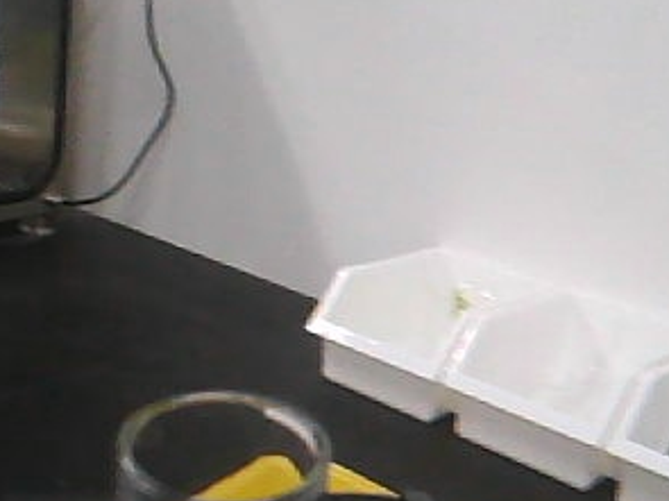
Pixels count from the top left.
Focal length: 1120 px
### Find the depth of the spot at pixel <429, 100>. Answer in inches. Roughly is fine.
52

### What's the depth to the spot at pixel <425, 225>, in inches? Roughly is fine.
53

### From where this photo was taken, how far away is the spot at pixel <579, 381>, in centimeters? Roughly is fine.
122

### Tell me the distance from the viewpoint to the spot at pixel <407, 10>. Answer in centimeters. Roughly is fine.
131

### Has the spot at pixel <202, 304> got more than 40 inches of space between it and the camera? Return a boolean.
True

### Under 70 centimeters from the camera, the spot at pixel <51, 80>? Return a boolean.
False

